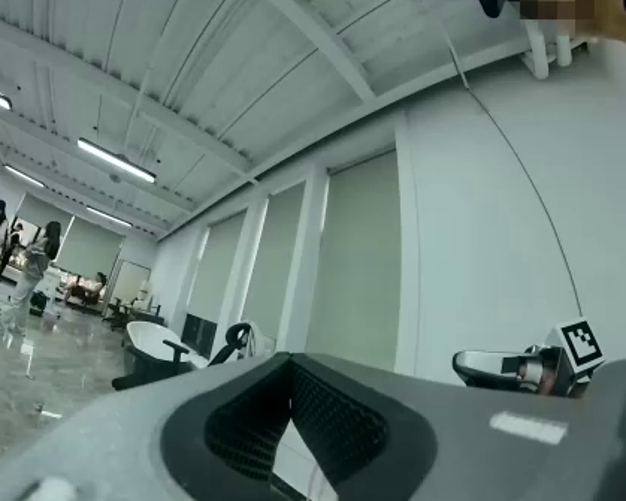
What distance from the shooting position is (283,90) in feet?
5.281

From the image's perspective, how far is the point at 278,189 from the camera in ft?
7.992

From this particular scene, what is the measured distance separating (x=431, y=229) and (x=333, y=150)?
1.162 meters

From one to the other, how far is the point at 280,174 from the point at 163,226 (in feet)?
11.481

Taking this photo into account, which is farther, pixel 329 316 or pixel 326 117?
pixel 326 117

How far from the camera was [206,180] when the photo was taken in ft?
9.629

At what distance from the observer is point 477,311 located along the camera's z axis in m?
0.841

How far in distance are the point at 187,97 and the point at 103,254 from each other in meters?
4.173

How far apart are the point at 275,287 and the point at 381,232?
999 mm

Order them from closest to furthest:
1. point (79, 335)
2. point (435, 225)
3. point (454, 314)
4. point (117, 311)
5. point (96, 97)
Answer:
1. point (454, 314)
2. point (435, 225)
3. point (96, 97)
4. point (79, 335)
5. point (117, 311)

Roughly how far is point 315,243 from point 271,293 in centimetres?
61.1

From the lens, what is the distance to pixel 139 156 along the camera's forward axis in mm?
2437

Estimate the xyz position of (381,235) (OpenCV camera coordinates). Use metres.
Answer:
(0.470, -0.101, 1.526)

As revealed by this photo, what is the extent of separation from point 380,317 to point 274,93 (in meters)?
1.891

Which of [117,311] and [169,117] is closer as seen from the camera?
[169,117]

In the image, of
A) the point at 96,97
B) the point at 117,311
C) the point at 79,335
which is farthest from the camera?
the point at 117,311

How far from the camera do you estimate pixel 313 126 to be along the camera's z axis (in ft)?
6.386

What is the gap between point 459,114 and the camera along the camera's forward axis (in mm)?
1173

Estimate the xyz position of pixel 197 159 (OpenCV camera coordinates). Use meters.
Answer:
(-1.442, -1.172, 2.511)

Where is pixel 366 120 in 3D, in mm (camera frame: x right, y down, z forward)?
(464, -1065, 1704)

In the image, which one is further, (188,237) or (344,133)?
(188,237)

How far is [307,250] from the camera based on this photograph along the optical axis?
5.586 ft

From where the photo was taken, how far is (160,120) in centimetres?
171.2
